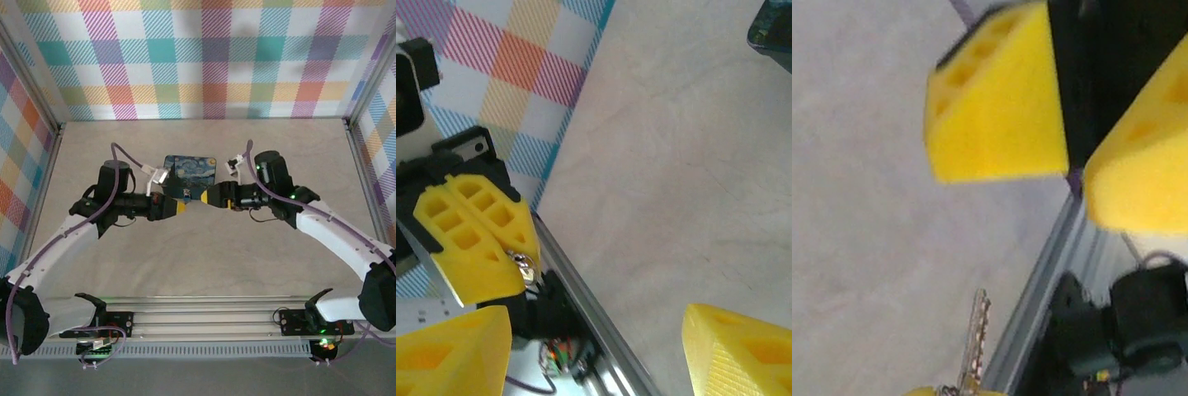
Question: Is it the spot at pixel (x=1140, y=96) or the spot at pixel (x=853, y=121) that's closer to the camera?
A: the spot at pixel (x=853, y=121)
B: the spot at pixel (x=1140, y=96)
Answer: B: the spot at pixel (x=1140, y=96)

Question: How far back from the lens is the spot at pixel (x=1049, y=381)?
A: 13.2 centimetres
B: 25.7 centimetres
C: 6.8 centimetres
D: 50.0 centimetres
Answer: D: 50.0 centimetres

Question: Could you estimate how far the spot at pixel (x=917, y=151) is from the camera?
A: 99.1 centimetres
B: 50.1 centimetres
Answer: B: 50.1 centimetres

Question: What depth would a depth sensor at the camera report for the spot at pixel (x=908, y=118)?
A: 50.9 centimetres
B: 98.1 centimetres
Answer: A: 50.9 centimetres

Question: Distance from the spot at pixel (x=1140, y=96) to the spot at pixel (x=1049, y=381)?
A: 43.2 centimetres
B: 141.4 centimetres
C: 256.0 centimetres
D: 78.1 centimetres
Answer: A: 43.2 centimetres

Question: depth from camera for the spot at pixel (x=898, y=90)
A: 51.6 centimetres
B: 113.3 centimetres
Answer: A: 51.6 centimetres

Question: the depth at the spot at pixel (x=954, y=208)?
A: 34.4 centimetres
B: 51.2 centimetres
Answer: B: 51.2 centimetres

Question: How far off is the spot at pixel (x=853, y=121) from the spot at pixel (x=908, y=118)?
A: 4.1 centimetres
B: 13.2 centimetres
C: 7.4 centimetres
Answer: C: 7.4 centimetres

